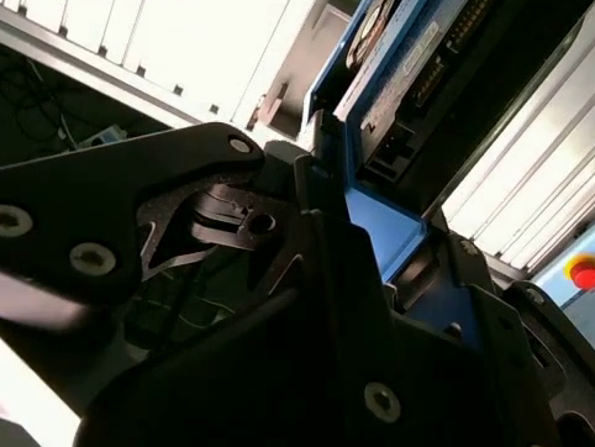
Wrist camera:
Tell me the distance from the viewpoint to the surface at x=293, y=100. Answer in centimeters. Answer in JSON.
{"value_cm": 47.0}

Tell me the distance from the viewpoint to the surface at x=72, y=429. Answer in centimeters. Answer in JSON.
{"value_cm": 6.5}

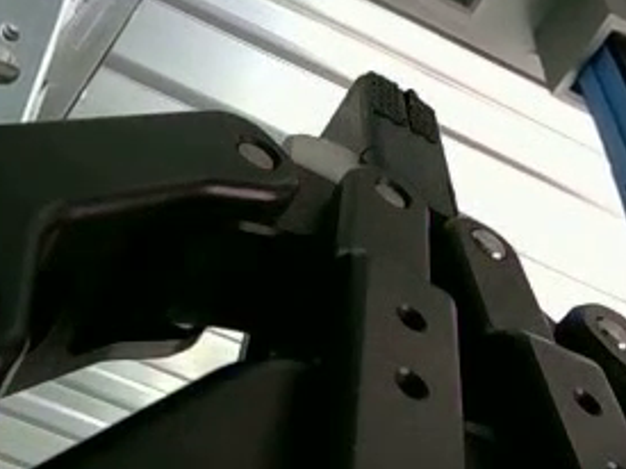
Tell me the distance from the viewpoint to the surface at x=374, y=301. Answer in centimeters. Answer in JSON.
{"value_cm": 9.5}

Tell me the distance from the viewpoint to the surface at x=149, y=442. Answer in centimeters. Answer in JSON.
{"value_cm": 7.6}

